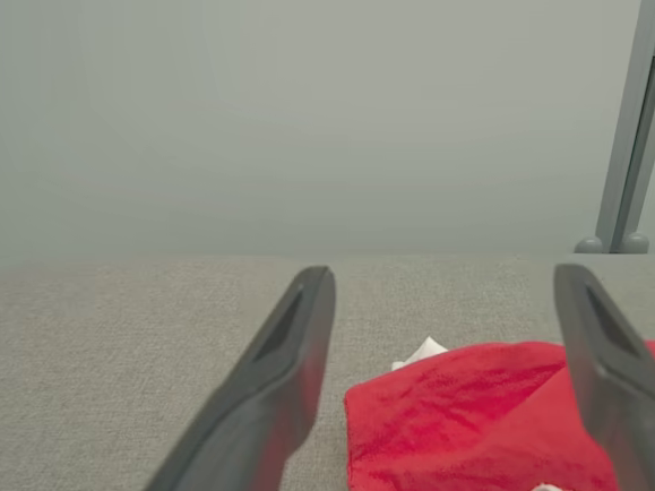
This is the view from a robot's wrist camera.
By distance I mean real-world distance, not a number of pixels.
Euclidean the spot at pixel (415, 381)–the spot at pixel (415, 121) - 49.6 cm
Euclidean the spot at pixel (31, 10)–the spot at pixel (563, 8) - 59.4 cm
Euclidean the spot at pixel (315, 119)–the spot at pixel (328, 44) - 9.1 cm
